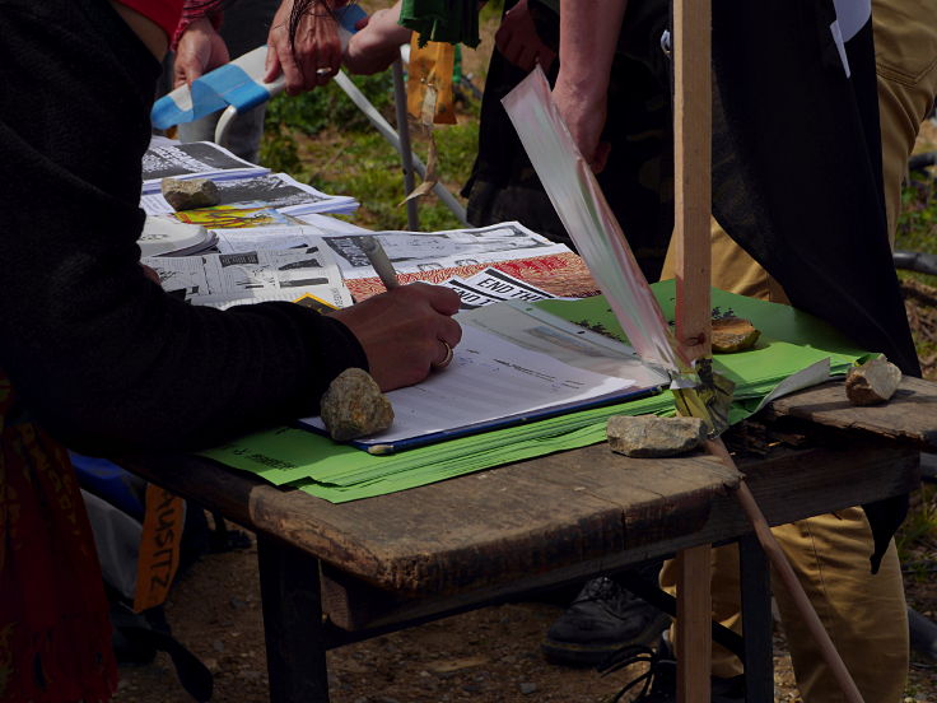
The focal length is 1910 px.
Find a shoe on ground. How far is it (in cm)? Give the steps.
Position in the image: (601, 625)
Endpoints: (541, 646), (655, 608)
Size in the image = √((655 - 541)² + (646 - 608)²) = 120 px
Real size ≈ 18.8 cm
Distance = focal length · real size / size in the image = 1910 · 18.8 / 120 = 299.2 cm
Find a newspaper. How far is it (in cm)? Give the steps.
Position in the image: (441, 247)
Endpoints: (336, 255), (563, 245)
Size in the image = √((563 - 336)² + (255 - 245)²) = 227 px
Real size ≈ 28.7 cm
Distance = focal length · real size / size in the image = 1910 · 28.7 / 227 = 241.5 cm
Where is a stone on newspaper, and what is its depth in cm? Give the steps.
Position in the image: (655, 436)
Endpoints: (607, 434), (705, 434)
Size in the image = 705 - 607 = 98 px
Real size ≈ 8.2 cm
Distance = focal length · real size / size in the image = 1910 · 8.2 / 98 = 159.8 cm
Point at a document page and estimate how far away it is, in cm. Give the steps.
Position in the image: (489, 391)
Endpoints: (301, 422), (632, 381)
Size in the image = √((632 - 301)² + (422 - 381)²) = 334 px
Real size ≈ 30.9 cm
Distance = focal length · real size / size in the image = 1910 · 30.9 / 334 = 176.7 cm
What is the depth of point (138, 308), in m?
1.633
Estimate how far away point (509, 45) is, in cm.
264.3
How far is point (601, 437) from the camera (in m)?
1.654
